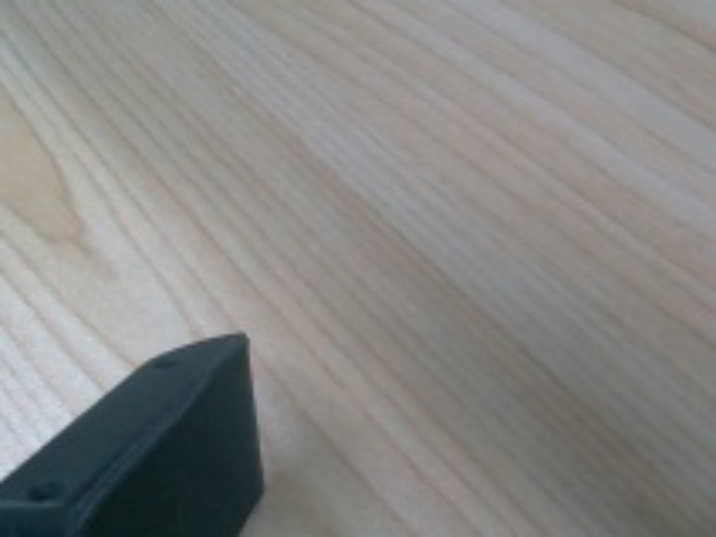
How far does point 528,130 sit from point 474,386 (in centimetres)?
4.8

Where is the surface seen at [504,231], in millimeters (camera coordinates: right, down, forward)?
(23, -6, 115)

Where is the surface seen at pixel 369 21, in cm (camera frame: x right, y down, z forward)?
(0.3, -4.7, 14.4)

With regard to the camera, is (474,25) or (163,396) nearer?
(163,396)

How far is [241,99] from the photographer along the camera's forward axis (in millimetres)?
137

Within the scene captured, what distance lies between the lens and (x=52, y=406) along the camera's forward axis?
0.111 meters

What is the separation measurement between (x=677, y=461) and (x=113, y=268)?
0.291 ft

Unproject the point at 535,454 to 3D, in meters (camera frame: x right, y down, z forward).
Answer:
(0.024, 0.025, 0.095)

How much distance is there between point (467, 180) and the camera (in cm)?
12.1

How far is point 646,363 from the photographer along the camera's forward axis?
99 millimetres

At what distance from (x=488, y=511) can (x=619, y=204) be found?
2.11 inches

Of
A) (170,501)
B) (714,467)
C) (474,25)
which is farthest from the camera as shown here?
(474,25)

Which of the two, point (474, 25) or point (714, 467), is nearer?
point (714, 467)

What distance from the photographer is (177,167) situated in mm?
131

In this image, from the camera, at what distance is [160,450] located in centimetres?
6.8

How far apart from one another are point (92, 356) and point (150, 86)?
53mm

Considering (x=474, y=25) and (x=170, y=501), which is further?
(x=474, y=25)

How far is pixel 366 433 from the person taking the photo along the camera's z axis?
0.101 meters

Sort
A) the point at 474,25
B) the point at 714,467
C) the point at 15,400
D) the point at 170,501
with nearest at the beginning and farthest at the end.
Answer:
the point at 170,501 → the point at 714,467 → the point at 15,400 → the point at 474,25

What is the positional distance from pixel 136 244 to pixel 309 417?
42mm

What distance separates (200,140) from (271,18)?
0.031 meters

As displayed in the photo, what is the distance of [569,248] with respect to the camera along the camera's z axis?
111 millimetres

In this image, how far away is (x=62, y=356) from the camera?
115 mm
